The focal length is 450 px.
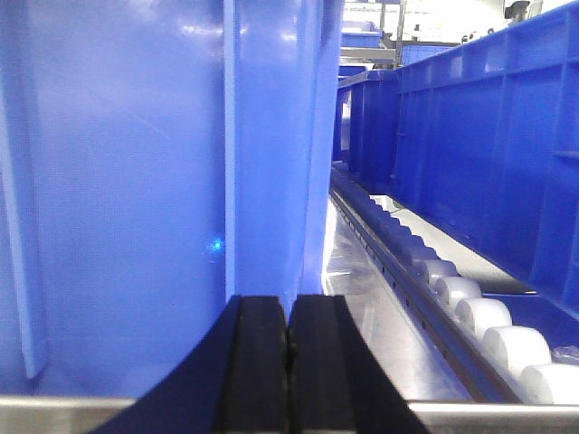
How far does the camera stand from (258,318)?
3.81 inches

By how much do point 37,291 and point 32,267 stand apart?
0.013 metres

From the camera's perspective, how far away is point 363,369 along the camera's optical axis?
0.260 feet

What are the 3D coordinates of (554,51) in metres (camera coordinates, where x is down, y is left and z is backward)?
(-0.083, -0.157, -0.255)

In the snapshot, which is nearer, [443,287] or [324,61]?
[324,61]

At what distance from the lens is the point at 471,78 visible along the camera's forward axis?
35.6 cm

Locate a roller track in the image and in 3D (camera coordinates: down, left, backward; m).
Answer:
[452, 299], at (0.077, -0.128, -0.330)

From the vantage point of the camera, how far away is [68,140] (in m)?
0.172

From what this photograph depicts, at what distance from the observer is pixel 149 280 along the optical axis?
0.192 m

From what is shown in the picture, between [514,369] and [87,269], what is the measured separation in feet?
0.760

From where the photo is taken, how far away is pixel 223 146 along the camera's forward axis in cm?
17.6

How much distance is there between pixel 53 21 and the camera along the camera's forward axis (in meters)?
0.162

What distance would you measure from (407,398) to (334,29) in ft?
0.585

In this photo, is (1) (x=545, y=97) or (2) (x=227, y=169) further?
(1) (x=545, y=97)

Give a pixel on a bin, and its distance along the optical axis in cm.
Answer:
(128,181), 17.6 cm

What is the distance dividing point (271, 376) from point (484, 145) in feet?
1.008

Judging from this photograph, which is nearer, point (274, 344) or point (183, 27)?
point (274, 344)

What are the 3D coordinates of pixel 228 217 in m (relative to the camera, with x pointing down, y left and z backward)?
(0.009, 0.022, -0.185)

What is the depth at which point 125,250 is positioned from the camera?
0.186m
